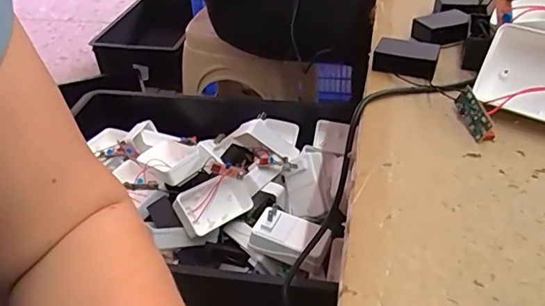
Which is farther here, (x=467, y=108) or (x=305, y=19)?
(x=305, y=19)

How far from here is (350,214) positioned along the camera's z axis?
0.929 feet

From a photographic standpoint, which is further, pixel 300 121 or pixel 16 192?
pixel 300 121

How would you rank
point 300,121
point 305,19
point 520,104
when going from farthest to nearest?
point 305,19 → point 300,121 → point 520,104

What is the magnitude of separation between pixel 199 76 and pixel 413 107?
3.038ft

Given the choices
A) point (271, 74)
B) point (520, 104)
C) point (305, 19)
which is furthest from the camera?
point (271, 74)

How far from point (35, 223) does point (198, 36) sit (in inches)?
40.09

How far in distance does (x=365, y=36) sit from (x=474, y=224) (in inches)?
25.13

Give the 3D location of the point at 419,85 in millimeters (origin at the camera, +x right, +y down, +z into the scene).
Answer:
(113, -52, 384)

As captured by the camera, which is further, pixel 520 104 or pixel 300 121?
pixel 300 121

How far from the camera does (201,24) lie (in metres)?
1.179

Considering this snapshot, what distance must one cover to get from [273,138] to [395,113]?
13.71 inches

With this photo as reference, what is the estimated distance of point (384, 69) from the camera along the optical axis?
1.331ft

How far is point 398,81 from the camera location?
390mm

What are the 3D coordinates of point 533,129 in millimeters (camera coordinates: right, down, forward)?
(178, -16, 340)

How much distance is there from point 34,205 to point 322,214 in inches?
18.11

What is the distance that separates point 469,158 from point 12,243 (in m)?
0.259

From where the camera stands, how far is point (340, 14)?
2.955ft

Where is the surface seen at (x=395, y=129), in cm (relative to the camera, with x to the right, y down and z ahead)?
(8.6, -1.6, 34.6)

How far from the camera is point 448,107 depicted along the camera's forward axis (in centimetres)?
36.0

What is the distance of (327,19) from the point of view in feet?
2.968

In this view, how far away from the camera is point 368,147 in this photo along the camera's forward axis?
0.328 m

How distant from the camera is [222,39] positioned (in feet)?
3.777
